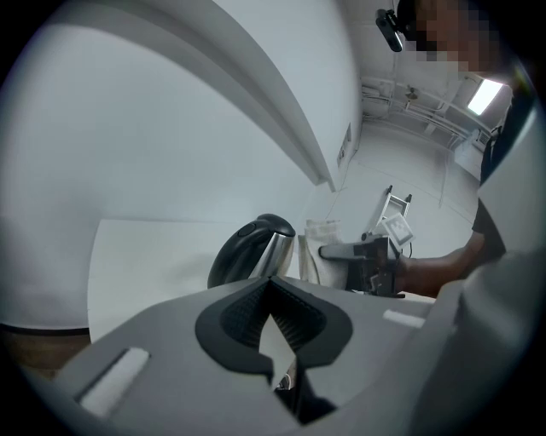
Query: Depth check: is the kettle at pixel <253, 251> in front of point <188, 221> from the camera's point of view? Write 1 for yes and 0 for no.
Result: 1
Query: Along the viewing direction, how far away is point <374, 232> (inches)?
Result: About 8.5 in.
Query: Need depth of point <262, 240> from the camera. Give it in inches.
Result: About 8.6 in.
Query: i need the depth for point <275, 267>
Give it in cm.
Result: About 24.4 cm.
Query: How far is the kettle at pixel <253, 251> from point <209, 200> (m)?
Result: About 0.437 m.
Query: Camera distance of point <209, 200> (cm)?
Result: About 55.6 cm.
